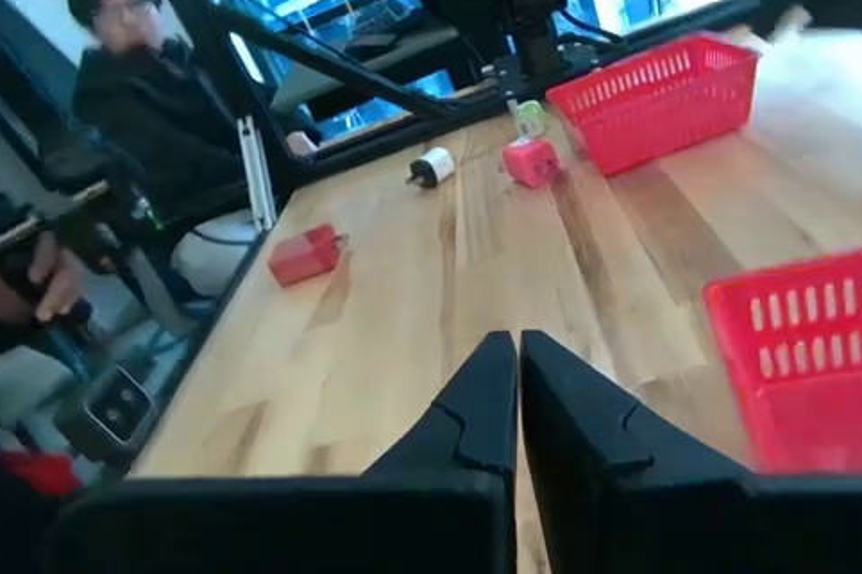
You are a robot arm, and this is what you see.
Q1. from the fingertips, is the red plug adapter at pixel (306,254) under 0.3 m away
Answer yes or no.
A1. No

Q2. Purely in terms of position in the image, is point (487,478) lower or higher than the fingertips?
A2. Lower

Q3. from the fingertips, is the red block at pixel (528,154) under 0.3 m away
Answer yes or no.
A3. No

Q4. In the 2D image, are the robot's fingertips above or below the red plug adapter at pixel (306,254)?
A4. Below

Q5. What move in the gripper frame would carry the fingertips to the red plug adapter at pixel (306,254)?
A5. Left: 0.158 m, then down: 0.127 m, then forward: 0.384 m

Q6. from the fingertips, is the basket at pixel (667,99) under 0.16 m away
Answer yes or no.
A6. No

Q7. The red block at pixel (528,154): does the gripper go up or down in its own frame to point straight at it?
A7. Down

